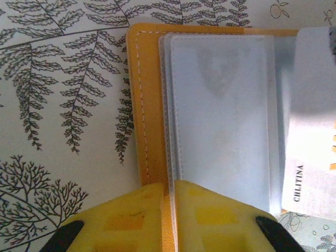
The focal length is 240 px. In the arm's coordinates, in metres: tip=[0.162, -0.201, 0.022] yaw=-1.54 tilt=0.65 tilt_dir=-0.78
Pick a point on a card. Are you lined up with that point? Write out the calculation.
Card: at (327, 143)
Where the gripper would land if lowered straight down: (158, 185)
Offset right in the picture ≈ 0.066 m
Offset up in the picture ≈ 0.017 m
Picture right, in the arm's axes = (cos(yaw), sin(yaw)) = (cos(-1.54), sin(-1.54)) = (0.031, -1.000)
Picture up, in the arm's axes = (-sin(yaw), cos(yaw)) = (1.000, 0.031)
Move = offset right * picture right + offset up * picture up = 0.066 * (0.031, -1.000) + 0.017 * (1.000, 0.031) = (0.019, -0.065) m
Target = tip + move = (0.162, -0.201) + (0.019, -0.065) = (0.181, -0.266) m
Length of the move = sqrt(0.019^2 + (-0.065)^2) = 0.068 m
Lined up (within 0.02 m)? 0.068 >= 0.02, so no
